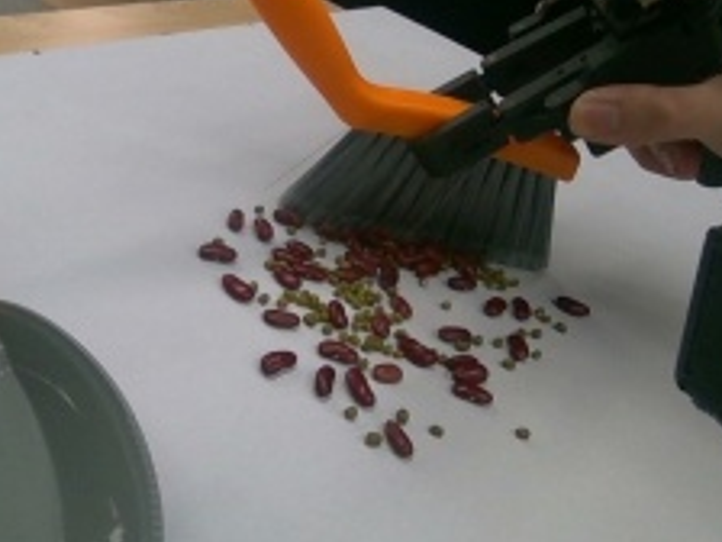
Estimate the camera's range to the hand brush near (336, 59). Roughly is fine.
30 centimetres.
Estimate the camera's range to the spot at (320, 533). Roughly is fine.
22 centimetres.
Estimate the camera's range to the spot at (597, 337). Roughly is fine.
36 centimetres.
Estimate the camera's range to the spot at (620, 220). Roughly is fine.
47 centimetres.
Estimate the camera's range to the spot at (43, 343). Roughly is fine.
21 centimetres.
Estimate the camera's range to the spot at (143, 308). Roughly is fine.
27 centimetres.
